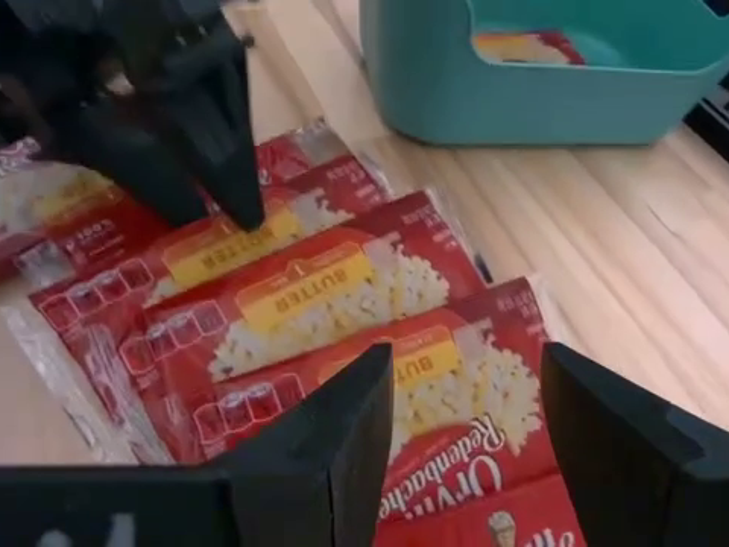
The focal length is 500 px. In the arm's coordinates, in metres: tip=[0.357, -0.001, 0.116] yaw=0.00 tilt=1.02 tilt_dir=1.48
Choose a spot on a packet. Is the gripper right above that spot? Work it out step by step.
Packet: pixel (523, 517)
Where the gripper would land: (412, 486)
Error right in the image ~ 0.044 m
Error up in the image ~ -0.011 m
Image right, in the arm's axes = (cos(yaw), sin(yaw)) = (cos(0.00), sin(0.00)) = (1.000, 0.000)
Image up, in the arm's axes = (-sin(yaw), cos(yaw)) = (0.000, 1.000)
Move = error right * image right + error up * image up = 0.044 * (1.000, 0.000) + (-0.011) * (0.000, 1.000) = (0.044, -0.011) m
Target = tip + move = (0.357, -0.001) + (0.044, -0.011) = (0.401, -0.012) m
Length of the move = sqrt(0.044**2 + (-0.011)**2) = 0.045 m
Lined up (within 0.02 m)? 0.045 >= 0.02, so no
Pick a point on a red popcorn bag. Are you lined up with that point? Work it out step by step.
Red popcorn bag: pixel (70, 331)
Where the gripper would land: (412, 486)
Error right in the image ~ -0.141 m
Error up in the image ~ 0.048 m
Image right, in the arm's axes = (cos(yaw), sin(yaw)) = (cos(0.00), sin(0.00)) = (1.000, 0.000)
Image up, in the arm's axes = (-sin(yaw), cos(yaw)) = (0.000, 1.000)
Move = error right * image right + error up * image up = -0.141 * (1.000, 0.000) + 0.048 * (0.000, 1.000) = (-0.141, 0.048) m
Target = tip + move = (0.357, -0.001) + (-0.141, 0.048) = (0.216, 0.047) m
Length of the move = sqrt((-0.141)**2 + 0.048**2) = 0.149 m
Lined up (within 0.02 m)? 0.149 >= 0.02, so no
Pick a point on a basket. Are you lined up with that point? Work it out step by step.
Basket: pixel (661, 47)
Where the gripper would land: (412, 486)
Error right in the image ~ 0.198 m
Error up in the image ~ 0.345 m
Image right, in the arm's axes = (cos(yaw), sin(yaw)) = (cos(0.00), sin(0.00)) = (1.000, 0.000)
Image up, in the arm's axes = (-sin(yaw), cos(yaw)) = (0.000, 1.000)
Move = error right * image right + error up * image up = 0.198 * (1.000, 0.000) + 0.345 * (0.000, 1.000) = (0.198, 0.345) m
Target = tip + move = (0.357, -0.001) + (0.198, 0.345) = (0.555, 0.344) m
Length of the move = sqrt(0.198**2 + 0.345**2) = 0.398 m
Lined up (within 0.02 m)? 0.398 >= 0.02, so no
